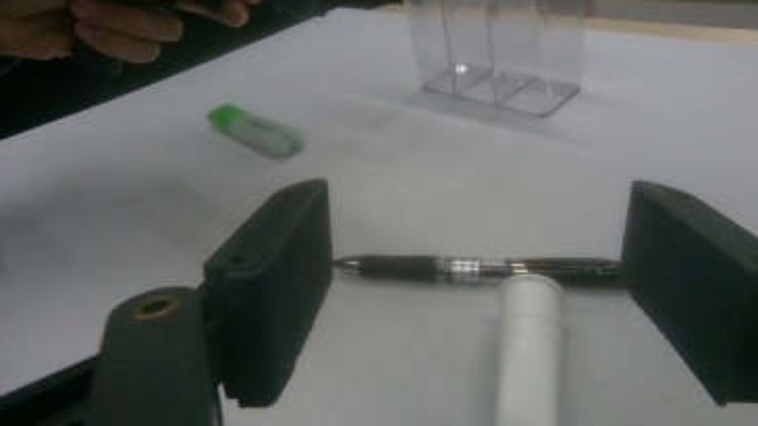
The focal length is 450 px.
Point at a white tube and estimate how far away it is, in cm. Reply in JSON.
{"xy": [532, 296], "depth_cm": 17.0}
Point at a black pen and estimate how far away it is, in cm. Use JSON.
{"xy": [430, 269], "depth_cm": 21.5}
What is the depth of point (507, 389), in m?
0.146
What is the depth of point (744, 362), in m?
0.069
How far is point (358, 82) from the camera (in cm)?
43.6
